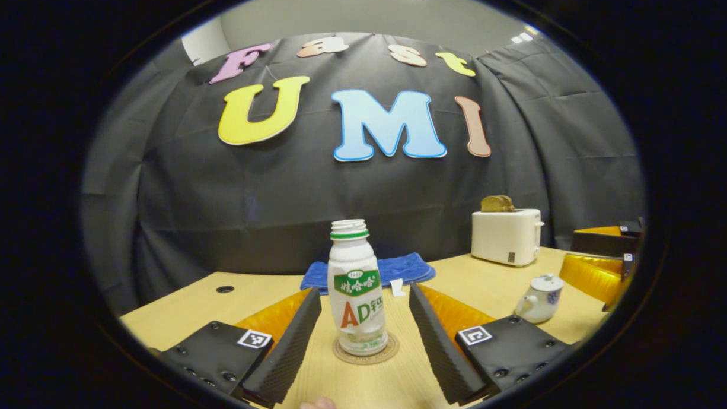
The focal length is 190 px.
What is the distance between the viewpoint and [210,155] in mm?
474

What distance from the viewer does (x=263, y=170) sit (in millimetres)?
504

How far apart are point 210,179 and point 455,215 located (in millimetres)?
842

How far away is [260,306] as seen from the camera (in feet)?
1.071

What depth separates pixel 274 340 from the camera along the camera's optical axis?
63 mm

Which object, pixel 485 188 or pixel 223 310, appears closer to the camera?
pixel 223 310

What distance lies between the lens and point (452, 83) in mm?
635

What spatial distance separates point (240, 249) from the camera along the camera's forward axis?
19.19 inches

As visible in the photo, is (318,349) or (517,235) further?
(517,235)

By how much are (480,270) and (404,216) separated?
0.298 m

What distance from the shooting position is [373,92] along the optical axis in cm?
56.6

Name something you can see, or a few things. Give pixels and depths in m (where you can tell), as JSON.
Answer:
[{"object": "white toaster", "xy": [506, 235], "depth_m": 0.423}, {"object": "folded blue cloth", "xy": [407, 268], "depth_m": 0.462}, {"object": "small white teapot", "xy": [540, 298]}, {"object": "wooden table", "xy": [484, 282], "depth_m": 0.360}, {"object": "white water bottle", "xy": [357, 295]}, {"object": "round coaster", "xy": [366, 359]}]

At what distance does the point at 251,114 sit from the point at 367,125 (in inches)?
16.01

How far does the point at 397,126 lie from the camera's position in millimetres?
565

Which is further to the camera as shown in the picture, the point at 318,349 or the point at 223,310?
the point at 223,310

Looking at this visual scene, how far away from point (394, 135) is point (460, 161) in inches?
10.46

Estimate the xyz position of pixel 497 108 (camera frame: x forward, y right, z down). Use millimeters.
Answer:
(677, 703, -574)

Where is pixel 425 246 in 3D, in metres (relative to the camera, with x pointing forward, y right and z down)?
(0.574, 0.200, 0.150)
